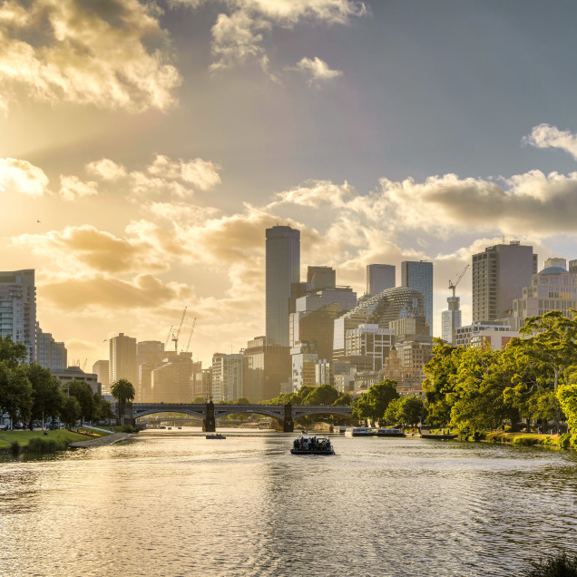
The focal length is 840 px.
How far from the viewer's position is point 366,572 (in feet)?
156

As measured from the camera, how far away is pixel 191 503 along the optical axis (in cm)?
7712

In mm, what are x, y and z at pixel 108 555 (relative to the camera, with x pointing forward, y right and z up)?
(52934, -11399, -16924)

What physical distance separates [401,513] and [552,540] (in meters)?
15.9

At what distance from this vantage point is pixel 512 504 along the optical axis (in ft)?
244

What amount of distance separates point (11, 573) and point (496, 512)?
40.4 meters

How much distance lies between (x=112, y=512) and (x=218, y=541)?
17.3m

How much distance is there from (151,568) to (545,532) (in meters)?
28.4

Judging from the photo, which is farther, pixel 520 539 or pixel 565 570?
pixel 520 539

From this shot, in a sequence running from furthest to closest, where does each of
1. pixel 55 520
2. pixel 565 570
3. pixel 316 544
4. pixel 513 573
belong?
pixel 55 520
pixel 316 544
pixel 513 573
pixel 565 570

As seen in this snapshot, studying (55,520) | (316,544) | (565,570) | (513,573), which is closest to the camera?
(565,570)

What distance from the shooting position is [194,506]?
75.2 meters

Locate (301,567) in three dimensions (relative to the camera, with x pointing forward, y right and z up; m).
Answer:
(48.93, 0.77, -16.34)

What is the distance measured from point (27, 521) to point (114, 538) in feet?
34.0

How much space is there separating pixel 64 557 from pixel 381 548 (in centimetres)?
2019

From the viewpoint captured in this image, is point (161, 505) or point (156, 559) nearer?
point (156, 559)

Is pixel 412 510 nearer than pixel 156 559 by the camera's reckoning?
No

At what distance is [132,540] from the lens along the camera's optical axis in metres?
58.2

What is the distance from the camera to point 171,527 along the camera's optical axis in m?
63.4

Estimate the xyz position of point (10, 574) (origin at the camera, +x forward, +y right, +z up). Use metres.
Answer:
(47.62, -15.84, -16.31)

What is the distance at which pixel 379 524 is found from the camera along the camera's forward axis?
64371mm

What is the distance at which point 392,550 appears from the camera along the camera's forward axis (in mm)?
53934

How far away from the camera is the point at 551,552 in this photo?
52.4 m
